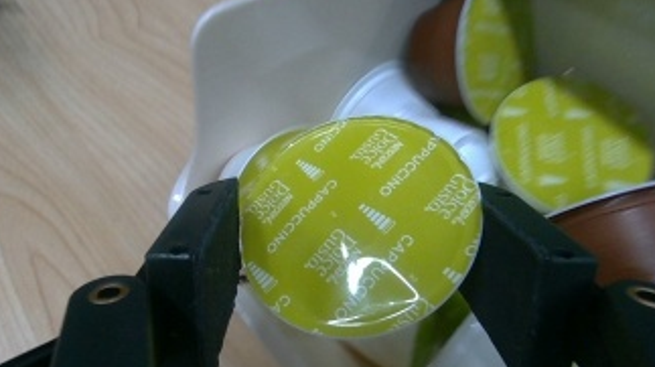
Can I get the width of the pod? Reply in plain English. The real-world width of the pod is close to 4.8 cm.
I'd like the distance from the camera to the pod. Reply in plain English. Relative to the camera, the pod sits at a depth of 8.6 cm.
